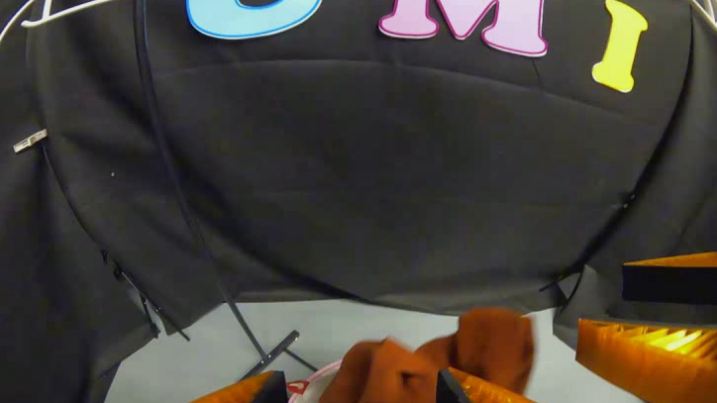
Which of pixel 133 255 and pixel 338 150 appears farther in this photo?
pixel 133 255

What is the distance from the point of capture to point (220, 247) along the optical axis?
0.861 m

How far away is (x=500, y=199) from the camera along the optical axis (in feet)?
2.321

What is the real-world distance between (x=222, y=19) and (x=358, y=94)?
0.340 metres

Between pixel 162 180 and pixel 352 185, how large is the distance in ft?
1.682

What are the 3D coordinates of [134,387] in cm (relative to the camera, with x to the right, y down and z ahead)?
(-92.4, 81.7, 81.8)

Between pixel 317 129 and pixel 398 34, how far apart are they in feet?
0.895

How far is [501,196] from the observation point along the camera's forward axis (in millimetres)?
702

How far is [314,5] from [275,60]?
0.146 meters

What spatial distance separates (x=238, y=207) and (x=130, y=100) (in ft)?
1.415

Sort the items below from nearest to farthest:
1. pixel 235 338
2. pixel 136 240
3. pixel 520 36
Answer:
pixel 520 36, pixel 136 240, pixel 235 338

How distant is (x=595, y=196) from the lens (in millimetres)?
662

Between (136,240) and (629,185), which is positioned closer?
(629,185)

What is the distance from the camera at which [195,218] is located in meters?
0.793

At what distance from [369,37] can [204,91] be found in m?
0.358

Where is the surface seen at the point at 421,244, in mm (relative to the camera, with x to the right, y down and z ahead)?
(168, 127, 823)

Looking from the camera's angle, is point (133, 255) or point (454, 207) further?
point (133, 255)

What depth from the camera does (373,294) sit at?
3.200 feet

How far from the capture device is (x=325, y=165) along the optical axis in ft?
2.260

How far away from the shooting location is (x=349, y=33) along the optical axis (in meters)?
0.513

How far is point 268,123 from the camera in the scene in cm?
62.8

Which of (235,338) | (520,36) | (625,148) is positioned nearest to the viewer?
(520,36)

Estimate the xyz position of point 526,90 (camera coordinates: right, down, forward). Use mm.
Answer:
(336, -265, 544)
